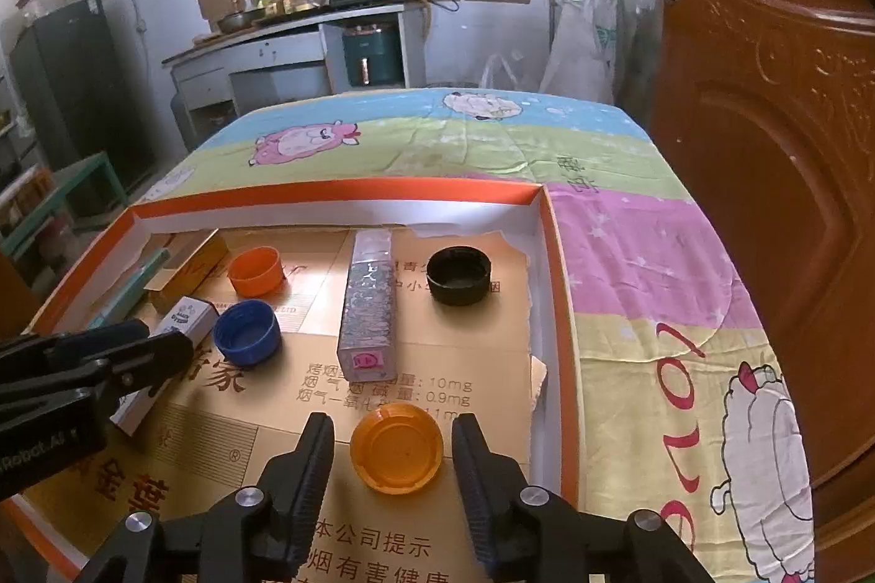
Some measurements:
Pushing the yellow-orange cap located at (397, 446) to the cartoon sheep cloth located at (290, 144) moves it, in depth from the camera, farther
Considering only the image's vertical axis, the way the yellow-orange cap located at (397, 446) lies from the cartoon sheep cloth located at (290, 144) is down.
